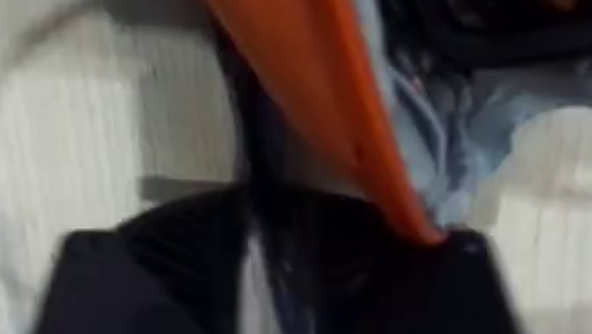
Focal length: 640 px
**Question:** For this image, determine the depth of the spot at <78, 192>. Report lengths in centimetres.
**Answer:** 21.2 centimeters

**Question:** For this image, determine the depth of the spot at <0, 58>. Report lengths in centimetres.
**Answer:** 19.6 centimeters

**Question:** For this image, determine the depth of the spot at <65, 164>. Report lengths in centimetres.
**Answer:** 20.8 centimeters

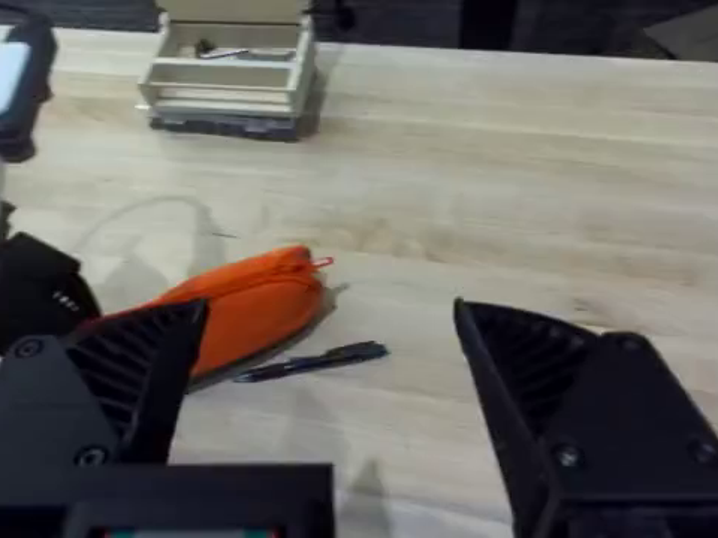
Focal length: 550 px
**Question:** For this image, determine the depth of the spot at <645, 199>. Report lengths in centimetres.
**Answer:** 57.8 centimeters

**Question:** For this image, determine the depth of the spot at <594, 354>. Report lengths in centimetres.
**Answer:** 14.1 centimeters

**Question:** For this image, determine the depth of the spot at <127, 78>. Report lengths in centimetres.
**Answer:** 72.0 centimeters

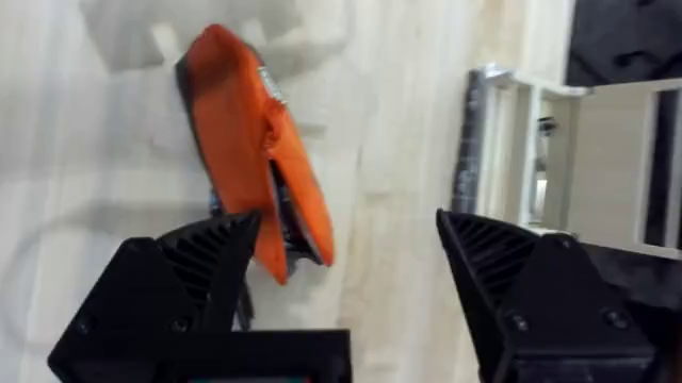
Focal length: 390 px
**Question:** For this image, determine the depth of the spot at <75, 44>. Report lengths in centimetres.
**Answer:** 33.0 centimeters

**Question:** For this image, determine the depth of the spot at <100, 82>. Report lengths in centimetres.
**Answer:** 33.9 centimeters

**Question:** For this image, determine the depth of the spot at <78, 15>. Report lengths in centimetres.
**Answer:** 33.0 centimeters

